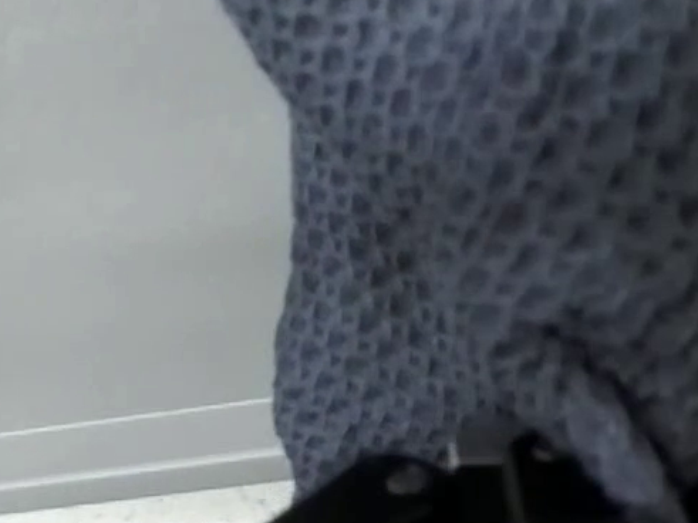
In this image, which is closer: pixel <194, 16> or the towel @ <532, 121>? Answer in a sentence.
Weighing pixel <194, 16> against the towel @ <532, 121> for camera distance, the nearer is the towel @ <532, 121>.
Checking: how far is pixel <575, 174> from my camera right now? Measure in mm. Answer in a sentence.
The distance from the camera to pixel <575, 174> is 118 millimetres.
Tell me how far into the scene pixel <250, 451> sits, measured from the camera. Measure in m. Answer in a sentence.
The distance from the camera to pixel <250, 451> is 0.315 metres.
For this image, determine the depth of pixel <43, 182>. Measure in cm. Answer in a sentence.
The estimated depth of pixel <43, 182> from the camera is 29.6 centimetres.
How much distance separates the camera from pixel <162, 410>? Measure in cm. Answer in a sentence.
The distance between the lens and pixel <162, 410> is 32.4 centimetres.
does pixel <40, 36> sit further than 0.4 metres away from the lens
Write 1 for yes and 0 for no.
0
